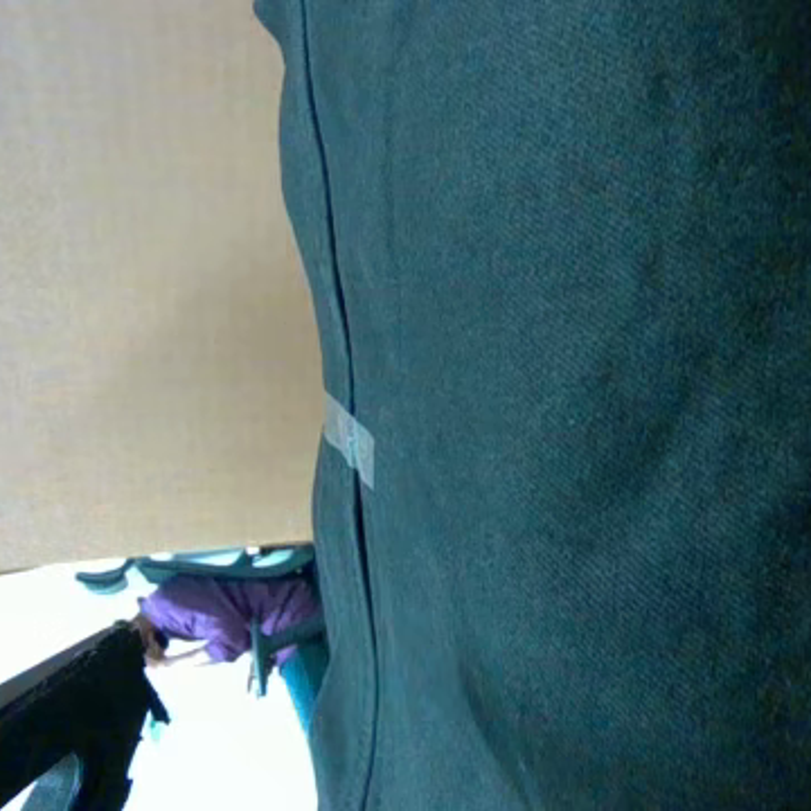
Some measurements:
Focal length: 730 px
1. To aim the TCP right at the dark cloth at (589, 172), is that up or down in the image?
up
